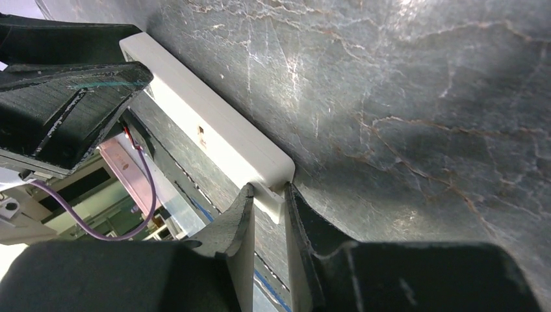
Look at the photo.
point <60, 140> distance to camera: 16.8 cm
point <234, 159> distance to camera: 14.7 cm
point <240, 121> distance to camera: 15.1 cm
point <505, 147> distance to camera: 6.7 cm
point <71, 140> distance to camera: 17.1 cm
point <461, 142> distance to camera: 7.4 cm
